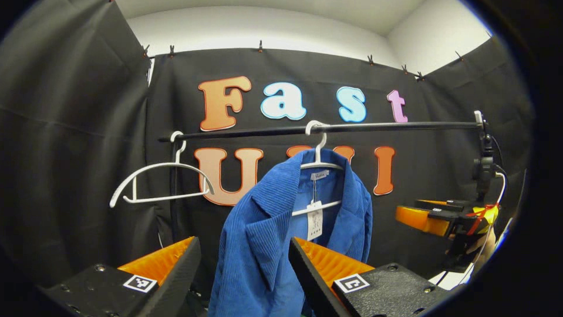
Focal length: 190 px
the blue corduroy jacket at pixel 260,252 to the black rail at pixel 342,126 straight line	29 cm
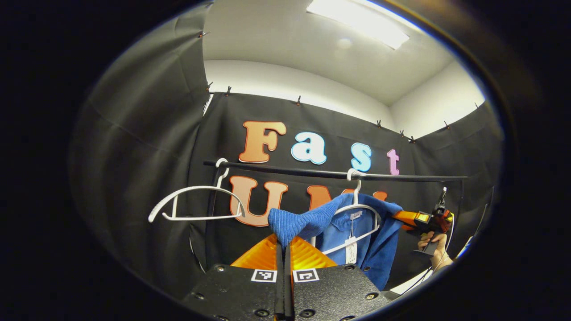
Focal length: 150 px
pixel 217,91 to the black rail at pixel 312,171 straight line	116 cm
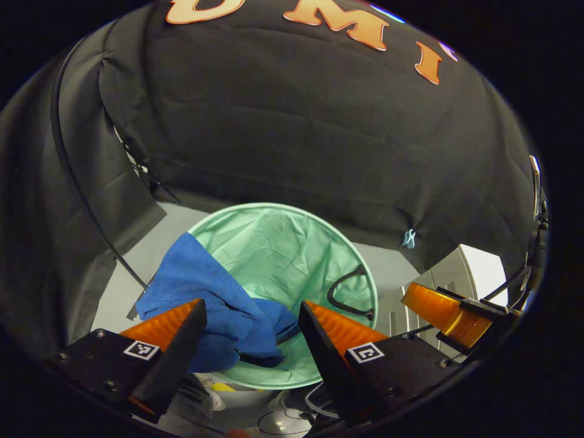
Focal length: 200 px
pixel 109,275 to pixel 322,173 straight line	103 cm
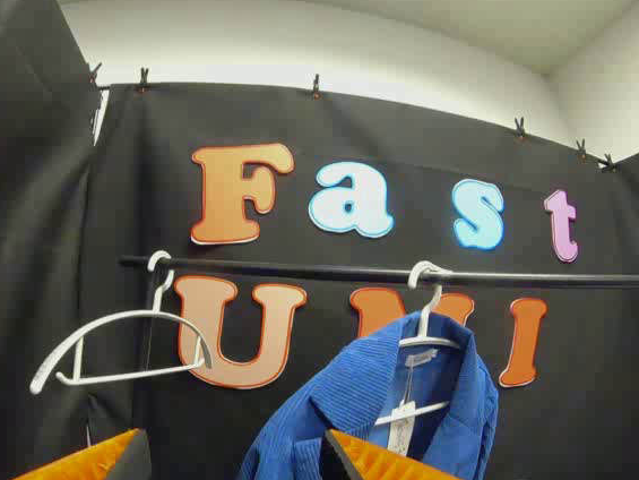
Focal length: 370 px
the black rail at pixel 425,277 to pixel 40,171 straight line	83 cm
